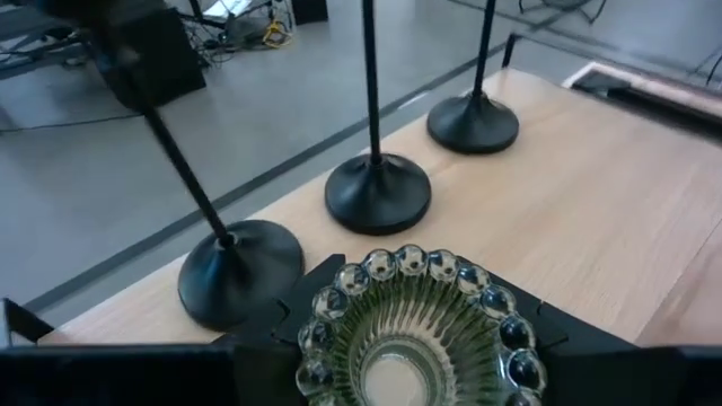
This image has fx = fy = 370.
Of the spot at column 480, row 20 and the spot at column 474, row 170, the camera is closer to the spot at column 474, row 170.
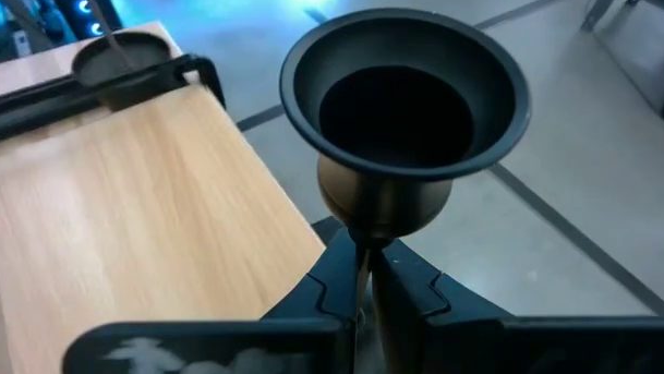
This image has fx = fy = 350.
Of the spot at column 41, row 239 and the candlestick located at column 405, row 113, the camera is closer to the candlestick located at column 405, row 113.
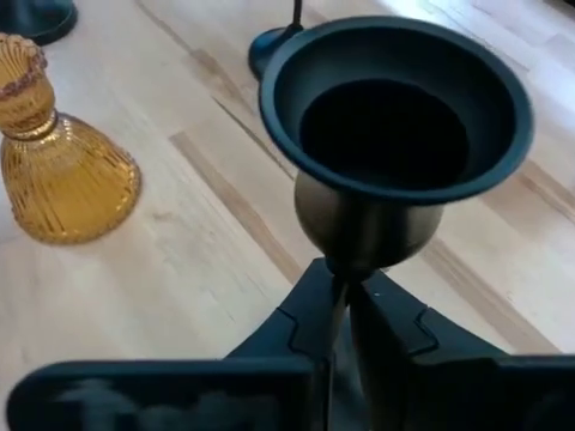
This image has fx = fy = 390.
Of the candle stick holder located at column 391, row 133 and the spot at column 54, row 82, the camera is closer to the candle stick holder located at column 391, row 133.
